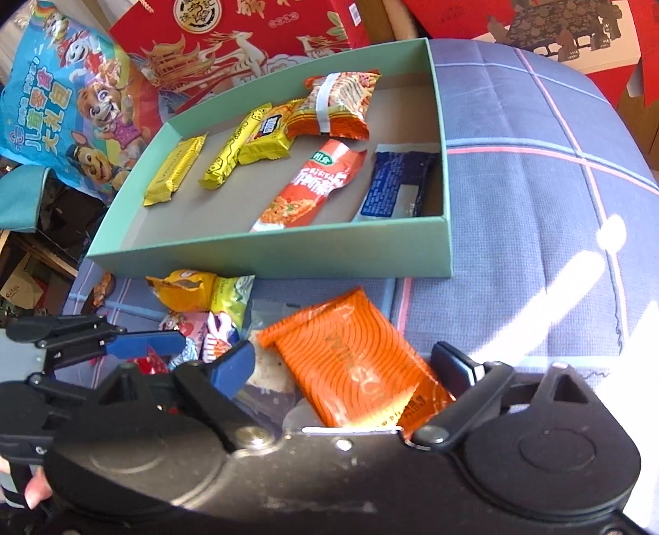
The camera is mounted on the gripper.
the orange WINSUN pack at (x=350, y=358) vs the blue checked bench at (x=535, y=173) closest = the orange WINSUN pack
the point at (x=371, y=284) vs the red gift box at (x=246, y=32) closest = the point at (x=371, y=284)
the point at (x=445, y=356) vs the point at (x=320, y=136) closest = the point at (x=445, y=356)
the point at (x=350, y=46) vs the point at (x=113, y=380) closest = the point at (x=113, y=380)
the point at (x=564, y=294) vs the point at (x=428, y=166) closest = the point at (x=564, y=294)
